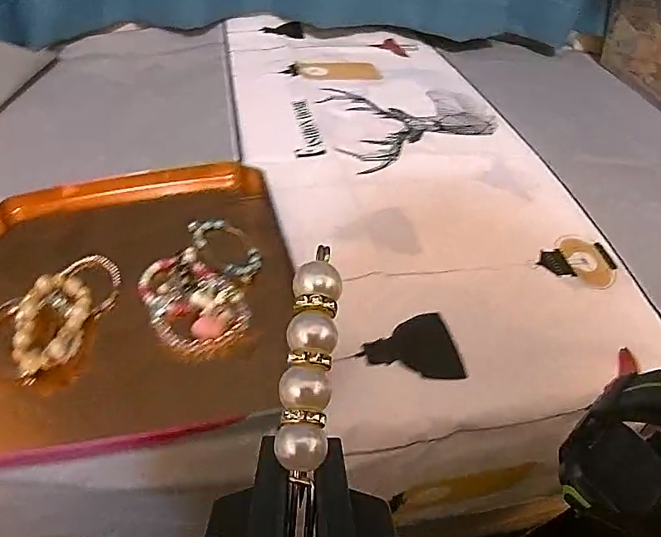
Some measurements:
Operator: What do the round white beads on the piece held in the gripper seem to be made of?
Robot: They look like pearls or imitation pearls.
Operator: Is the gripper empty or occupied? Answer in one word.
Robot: Occupied.
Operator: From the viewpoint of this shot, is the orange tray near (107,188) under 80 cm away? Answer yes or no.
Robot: yes
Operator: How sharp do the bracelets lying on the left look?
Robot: Rather soft and blurry.
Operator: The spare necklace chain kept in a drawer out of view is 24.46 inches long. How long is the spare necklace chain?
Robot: The spare necklace chain is 24.46 inches long.
